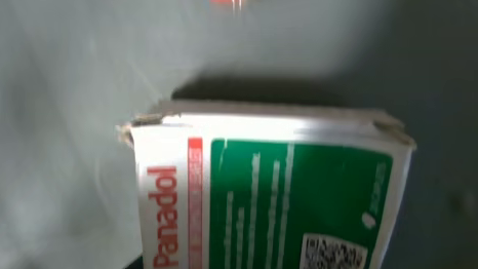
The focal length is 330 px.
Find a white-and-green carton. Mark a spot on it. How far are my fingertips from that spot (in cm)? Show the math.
Where the fingertips would meet: at (243, 264), depth ≈ 9.5 cm
White-and-green carton: at (272, 181), depth ≈ 6.0 cm
Forward = object depth − fingertip depth = 6.0 − 9.5 = -3.5 cm
Right of the fingertips ≈ 0.5 cm
Down from the fingertips ≈ -2.8 cm
Distance = √(forward² + right² + down²) = √((-3.5)² + 0.5² + (-2.8)²) = 4.5 cm
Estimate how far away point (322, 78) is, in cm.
8.1
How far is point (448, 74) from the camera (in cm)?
8.1
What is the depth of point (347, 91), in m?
0.083
